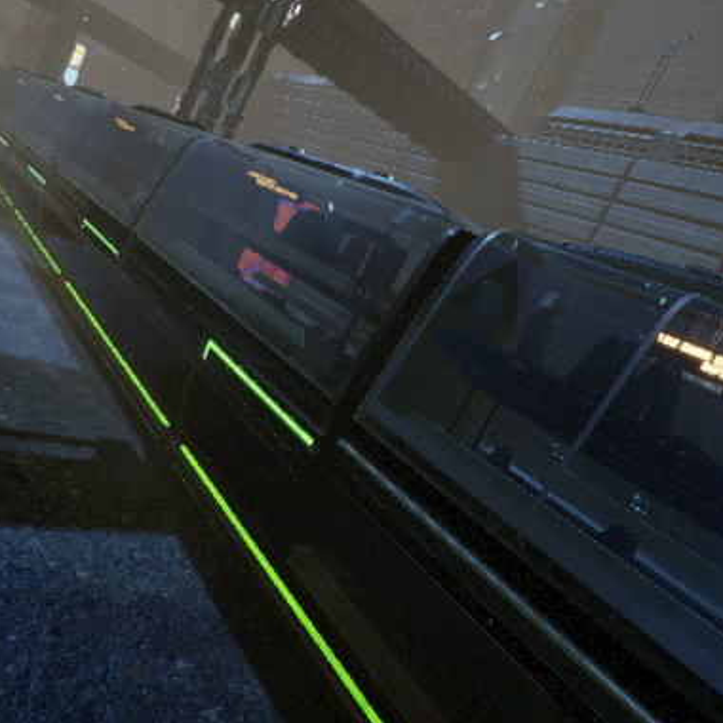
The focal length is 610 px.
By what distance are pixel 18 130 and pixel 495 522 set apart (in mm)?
25776

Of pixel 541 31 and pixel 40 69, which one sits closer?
pixel 40 69

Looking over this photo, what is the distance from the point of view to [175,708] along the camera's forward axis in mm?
6470

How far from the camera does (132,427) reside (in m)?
11.9

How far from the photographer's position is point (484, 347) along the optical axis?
709cm

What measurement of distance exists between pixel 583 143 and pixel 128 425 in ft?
76.0

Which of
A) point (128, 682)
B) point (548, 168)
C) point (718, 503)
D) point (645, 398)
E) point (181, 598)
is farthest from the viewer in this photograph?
point (548, 168)

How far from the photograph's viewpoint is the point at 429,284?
771cm

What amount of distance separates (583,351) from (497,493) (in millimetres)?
17517

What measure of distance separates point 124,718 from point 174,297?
7.03 meters

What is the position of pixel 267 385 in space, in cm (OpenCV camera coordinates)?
(-139, 31, 865)

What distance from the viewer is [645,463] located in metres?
5.46

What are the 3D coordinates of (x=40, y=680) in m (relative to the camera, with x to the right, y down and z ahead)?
(-3.16, 3.10, 5.87)

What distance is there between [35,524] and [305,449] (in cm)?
375

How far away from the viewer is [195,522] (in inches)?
391

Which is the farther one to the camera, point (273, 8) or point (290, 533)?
point (273, 8)

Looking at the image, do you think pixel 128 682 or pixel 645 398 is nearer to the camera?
pixel 128 682

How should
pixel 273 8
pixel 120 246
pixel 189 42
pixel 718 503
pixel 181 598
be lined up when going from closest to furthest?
pixel 718 503 < pixel 181 598 < pixel 120 246 < pixel 273 8 < pixel 189 42

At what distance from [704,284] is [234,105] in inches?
749

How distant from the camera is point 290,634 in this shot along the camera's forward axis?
847 cm

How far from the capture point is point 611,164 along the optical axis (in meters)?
25.1

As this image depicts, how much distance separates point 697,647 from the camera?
4.66 m

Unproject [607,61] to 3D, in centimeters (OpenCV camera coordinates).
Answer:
(1516, -1889, 3883)
